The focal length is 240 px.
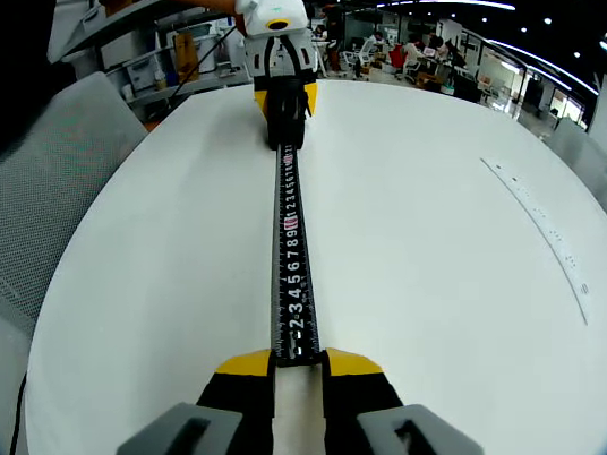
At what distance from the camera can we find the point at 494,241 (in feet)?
0.59

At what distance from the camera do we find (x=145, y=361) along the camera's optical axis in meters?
0.11

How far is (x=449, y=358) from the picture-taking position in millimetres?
115

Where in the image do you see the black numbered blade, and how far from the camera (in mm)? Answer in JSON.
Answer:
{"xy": [295, 252], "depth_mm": 159}

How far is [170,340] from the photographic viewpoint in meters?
0.12

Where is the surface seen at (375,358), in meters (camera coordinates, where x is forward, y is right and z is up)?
(0.121, 0.042, -0.076)

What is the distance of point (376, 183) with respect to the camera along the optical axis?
0.23 m

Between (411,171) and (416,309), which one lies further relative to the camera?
(411,171)

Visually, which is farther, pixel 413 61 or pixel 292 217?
pixel 413 61

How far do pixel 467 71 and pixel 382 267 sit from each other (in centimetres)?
557.2

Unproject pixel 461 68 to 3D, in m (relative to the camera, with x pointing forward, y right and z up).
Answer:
(3.274, 3.211, 3.307)

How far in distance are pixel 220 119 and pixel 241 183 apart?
0.23 m

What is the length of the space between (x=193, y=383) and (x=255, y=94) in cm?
32.9

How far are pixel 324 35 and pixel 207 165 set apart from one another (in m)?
4.64

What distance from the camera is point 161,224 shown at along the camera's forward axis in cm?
19.7

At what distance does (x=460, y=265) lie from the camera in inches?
6.45

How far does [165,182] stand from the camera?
0.806 ft
